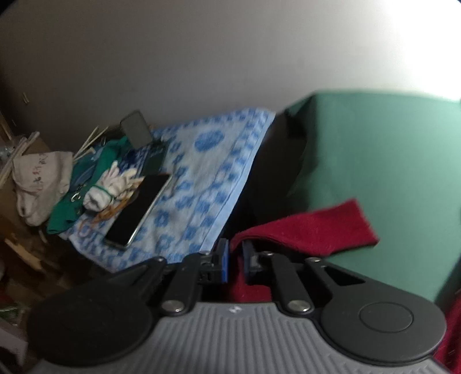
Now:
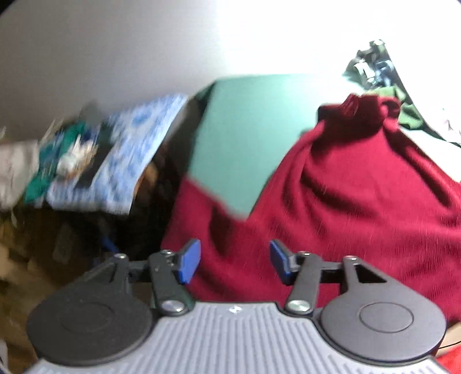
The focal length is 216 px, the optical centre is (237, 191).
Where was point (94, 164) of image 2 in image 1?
[135, 208]
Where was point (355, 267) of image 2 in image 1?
on the gripper
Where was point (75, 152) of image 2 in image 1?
[110, 183]
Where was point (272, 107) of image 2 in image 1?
[414, 151]
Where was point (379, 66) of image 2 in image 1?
out of view
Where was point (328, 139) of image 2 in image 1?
out of view
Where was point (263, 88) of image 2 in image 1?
[386, 114]
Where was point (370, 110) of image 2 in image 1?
out of view
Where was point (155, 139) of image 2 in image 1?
[233, 183]
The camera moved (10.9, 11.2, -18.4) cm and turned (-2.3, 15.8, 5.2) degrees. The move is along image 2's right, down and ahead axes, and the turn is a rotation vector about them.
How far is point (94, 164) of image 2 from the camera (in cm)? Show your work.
Same point in image 1: (135, 208)
Lens distortion: too large to triangulate
Estimated depth: about 48.7 cm
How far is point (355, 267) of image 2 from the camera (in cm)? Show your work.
Same point in image 1: it moves with the camera, so can't triangulate
Estimated depth: about 8.9 cm
